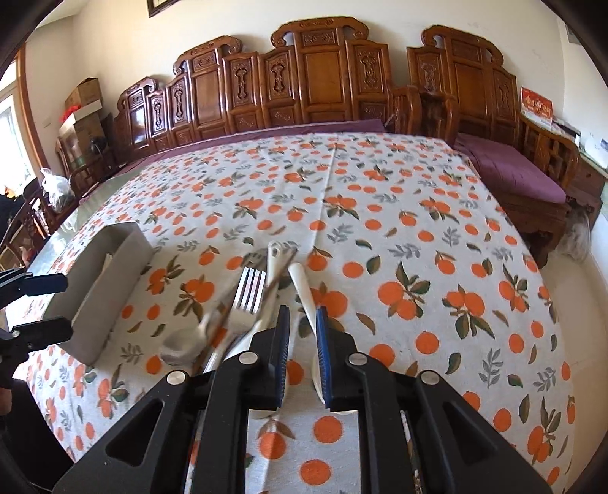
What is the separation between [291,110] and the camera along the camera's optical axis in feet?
3.57

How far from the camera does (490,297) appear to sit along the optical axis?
0.590 feet

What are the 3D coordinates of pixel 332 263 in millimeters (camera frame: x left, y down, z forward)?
(-31, 7, 243)

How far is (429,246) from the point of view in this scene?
242mm

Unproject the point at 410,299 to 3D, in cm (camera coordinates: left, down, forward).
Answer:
(-10.0, 4.0, 19.8)

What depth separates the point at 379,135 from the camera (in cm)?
53.7

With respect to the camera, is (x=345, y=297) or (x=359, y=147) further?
(x=359, y=147)

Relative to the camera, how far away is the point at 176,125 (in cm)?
124.4

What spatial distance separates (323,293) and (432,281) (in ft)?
0.36

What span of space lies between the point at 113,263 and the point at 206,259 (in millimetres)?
127

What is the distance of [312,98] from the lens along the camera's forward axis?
1.03 meters

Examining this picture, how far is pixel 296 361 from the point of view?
17.3 cm

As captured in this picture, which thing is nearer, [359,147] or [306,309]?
[306,309]

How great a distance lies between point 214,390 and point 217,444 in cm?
2.1

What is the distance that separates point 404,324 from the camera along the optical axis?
0.18 meters

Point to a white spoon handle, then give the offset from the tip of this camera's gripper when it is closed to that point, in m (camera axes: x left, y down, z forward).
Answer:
(304, 293), offset (0.000, -0.003, 0.083)

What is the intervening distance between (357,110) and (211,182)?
95.4 centimetres

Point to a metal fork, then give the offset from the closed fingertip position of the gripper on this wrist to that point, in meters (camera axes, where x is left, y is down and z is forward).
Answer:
[248, 293], offset (0.050, -0.003, 0.078)

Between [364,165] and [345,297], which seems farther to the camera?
[364,165]

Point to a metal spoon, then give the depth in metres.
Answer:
(182,344), 0.189 metres
